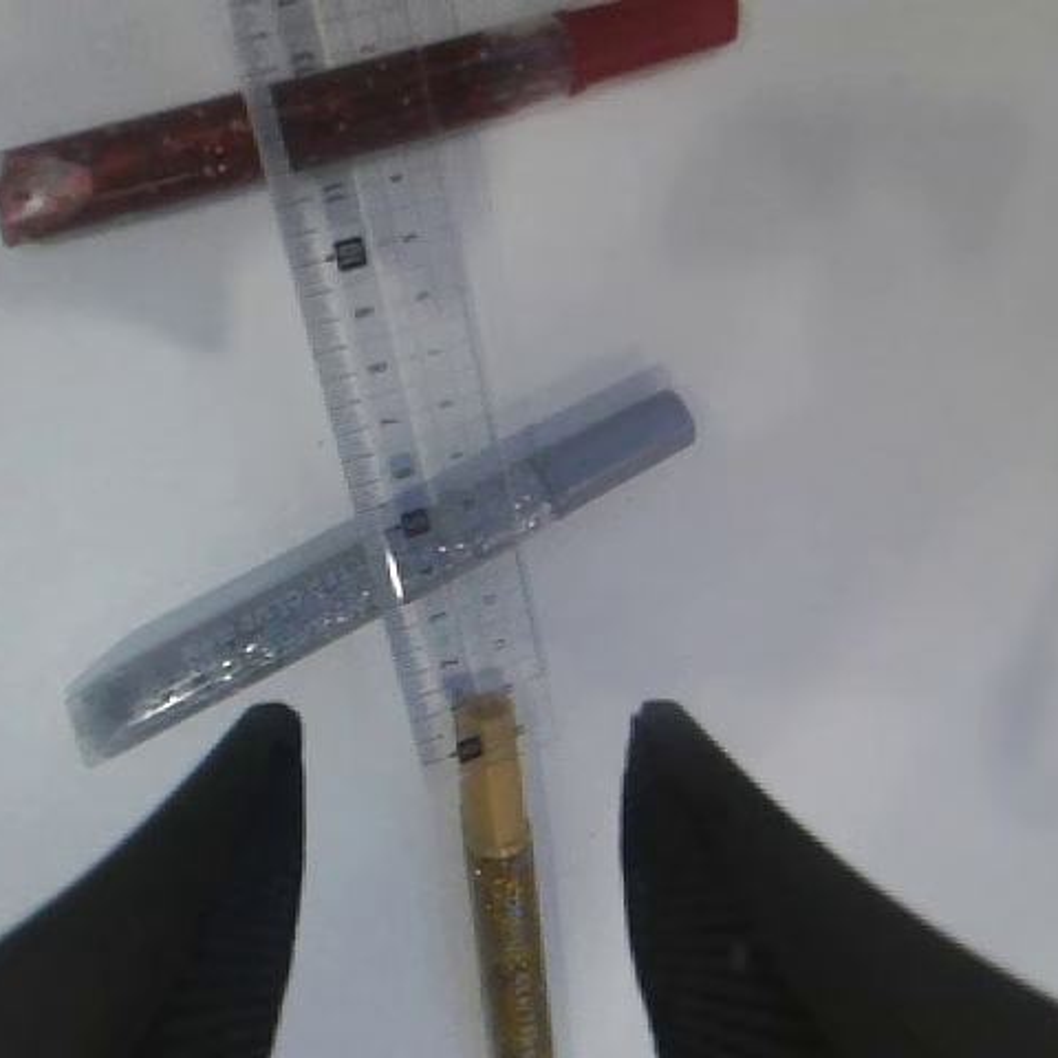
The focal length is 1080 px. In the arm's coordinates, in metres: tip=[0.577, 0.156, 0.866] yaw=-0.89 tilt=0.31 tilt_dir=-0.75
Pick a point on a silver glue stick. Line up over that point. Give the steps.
Silver glue stick: pixel (380, 574)
Going straight down, the gripper lands at: (308, 506)
Offset right in the image ≈ 0.013 m
Offset up in the image ≈ -0.011 m
Image right, in the arm's axes = (cos(yaw), sin(yaw)) = (cos(-0.89), sin(-0.89)) = (0.629, -0.777)
Image up, in the arm's axes = (-sin(yaw), cos(yaw)) = (0.777, 0.629)
Move = offset right × image right + offset up × image up = 0.013 × (0.629, -0.777) + (-0.011) × (0.777, 0.629) = (0.000, -0.017) m
Goal = tip + move = (0.577, 0.156) + (0.000, -0.017) = (0.577, 0.139) m
Length of the move = √(0.000² + (-0.017)²) = 0.017 m
Lined up to begin with (within 0.02 m)? 0.017 < 0.02, so yes
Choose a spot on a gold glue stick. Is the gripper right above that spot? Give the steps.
Gold glue stick: pixel (501, 884)
Going straight down, the gripper lands at: (308, 506)
Offset right in the image ≈ 0.037 m
Offset up in the image ≈ -0.085 m
Image right, in the arm's axes = (cos(yaw), sin(yaw)) = (cos(-0.89), sin(-0.89)) = (0.629, -0.777)
Image up, in the arm's axes = (-sin(yaw), cos(yaw)) = (0.777, 0.629)
Move = offset right × image right + offset up × image up = 0.037 × (0.629, -0.777) + (-0.085) × (0.777, 0.629) = (-0.043, -0.082) m
Goal = tip + move = (0.577, 0.156) + (-0.043, -0.082) = (0.534, 0.074) m
Length of the move = √((-0.043)² + (-0.082)²) = 0.093 m
Lined up (within 0.02 m)? 0.093 ≥ 0.02, so no
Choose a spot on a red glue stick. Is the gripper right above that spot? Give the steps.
Red glue stick: pixel (358, 122)
Going straight down, the gripper lands at: (308, 506)
Offset right in the image ≈ 0.010 m
Offset up in the image ≈ 0.069 m
Image right, in the arm's axes = (cos(yaw), sin(yaw)) = (cos(-0.89), sin(-0.89)) = (0.629, -0.777)
Image up, in the arm's axes = (-sin(yaw), cos(yaw)) = (0.777, 0.629)
Move = offset right × image right + offset up × image up = 0.010 × (0.629, -0.777) + 0.069 × (0.777, 0.629) = (0.060, 0.036) m
Goal = tip + move = (0.577, 0.156) + (0.060, 0.036) = (0.637, 0.192) m
Length of the move = √(0.060² + 0.036²) = 0.070 m
Lined up (within 0.02 m)? 0.070 ≥ 0.02, so no
